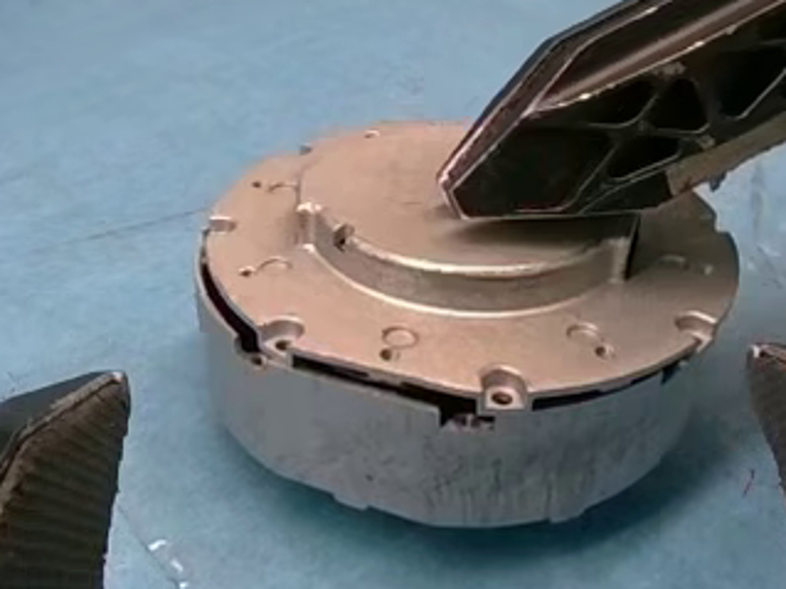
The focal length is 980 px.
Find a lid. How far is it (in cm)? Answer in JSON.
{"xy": [474, 262], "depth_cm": 15.3}
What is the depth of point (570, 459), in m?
0.152
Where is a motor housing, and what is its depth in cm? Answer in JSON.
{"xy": [420, 447], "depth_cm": 14.9}
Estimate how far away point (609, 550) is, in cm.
16.3
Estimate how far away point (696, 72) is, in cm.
14.0
